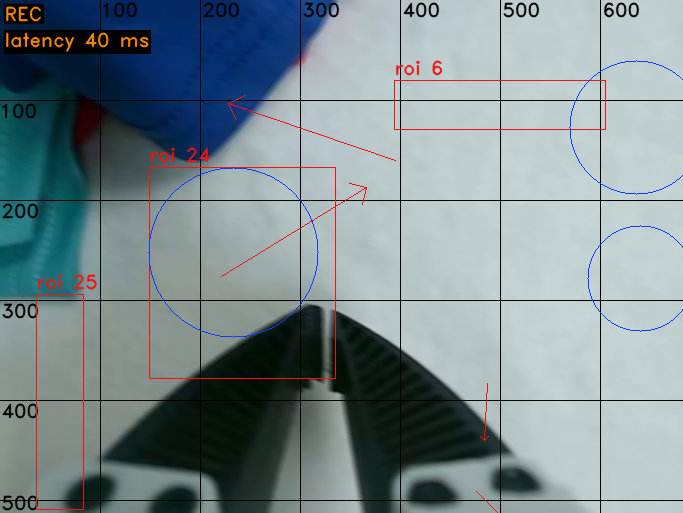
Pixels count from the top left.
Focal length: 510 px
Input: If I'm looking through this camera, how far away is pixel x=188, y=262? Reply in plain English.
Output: Pixel x=188, y=262 sits about 170 millimeters away.
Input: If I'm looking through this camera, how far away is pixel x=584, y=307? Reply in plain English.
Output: Close to 161 millimeters.
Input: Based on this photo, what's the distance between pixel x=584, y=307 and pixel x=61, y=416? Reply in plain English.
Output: roughly 169 millimeters
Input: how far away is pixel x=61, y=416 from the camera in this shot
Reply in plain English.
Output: Estimated at 168 millimeters.
